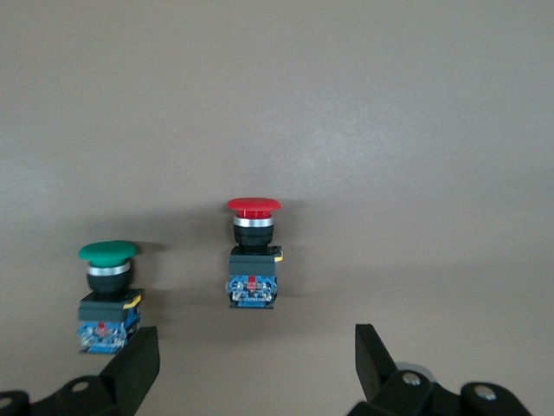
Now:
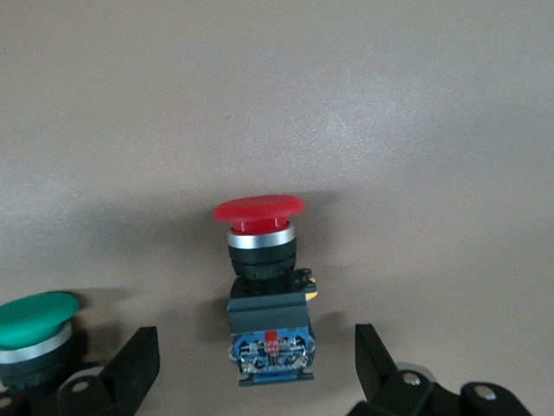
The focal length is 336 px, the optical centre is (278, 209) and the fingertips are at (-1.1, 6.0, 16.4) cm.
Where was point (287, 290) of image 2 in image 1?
[264, 254]
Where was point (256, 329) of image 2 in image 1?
[243, 274]
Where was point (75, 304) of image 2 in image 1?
[134, 250]
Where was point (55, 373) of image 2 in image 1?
[119, 288]
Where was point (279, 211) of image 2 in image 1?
[266, 207]
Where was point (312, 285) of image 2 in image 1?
[280, 253]
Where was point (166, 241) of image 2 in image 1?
[194, 218]
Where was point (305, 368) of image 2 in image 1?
[269, 302]
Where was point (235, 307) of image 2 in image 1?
[232, 260]
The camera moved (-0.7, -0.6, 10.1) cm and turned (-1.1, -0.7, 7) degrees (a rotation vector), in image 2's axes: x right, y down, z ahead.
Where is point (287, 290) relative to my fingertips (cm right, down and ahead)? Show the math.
In image 1: (264, 254)
Lens distortion: small
Without the rotation = (264, 254) rotated by (1.1, 0.7, -7) degrees = (273, 249)
Shift in y = 249 − 290 = -41 px
Pixels from centre = 249 − 209 = 40 px
Depth = (focal length × move down − pixels from centre × move ahead) ÷ shift = (336 × (-0.6) − 40 × 10.1) ÷ (-41) = (-201.6 − 404) ÷ (-41) = -605.6 ÷ (-41) = 14.8 cm
Right of the camera = (x − centre x) × depth ÷ focal length = (287 − 278) × 14.8 ÷ 336 = 0.4 cm
Down from the camera = (y − centre y) × depth ÷ focal length = (290 − 209) × 14.8 ÷ 336 = 3.6 cm
Offset = (right, down, depth) − fingertips = (0.4, 3.6, 14.8) − (-1.1, 6.0, 16.4) = (1.5, -2.4, -1.6) cm
Between the fingers? no
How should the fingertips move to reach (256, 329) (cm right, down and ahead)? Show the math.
In image 1: (243, 274)
Lens distortion: small
Without the rotation = (243, 274) rotated by (1.1, 0.7, -7) degrees = (255, 271)
Shift in y = 271 − 329 = -58 px
Pixels from centre = 271 − 209 = 62 px
Depth = (focal length × move down − pixels from centre × move ahead) ÷ shift = (336 × (-0.6) − 62 × 10.1) ÷ (-58) = (-201.6 − 626.2) ÷ (-58) = -827.8 ÷ (-58) = 14.3 cm
Right of the camera = (x − centre x) × depth ÷ focal length = (256 − 278) × 14.3 ÷ 336 = -0.9 cm
Down from the camera = (y − centre y) × depth ÷ focal length = (329 − 209) × 14.3 ÷ 336 = 5.1 cm
Offset = (right, down, depth) − fingertips = (-0.9, 5.1, 14.3) − (-1.1, 6.0, 16.4) = (0.2, -0.9, -2.1) cm
Between the fingers? maybe
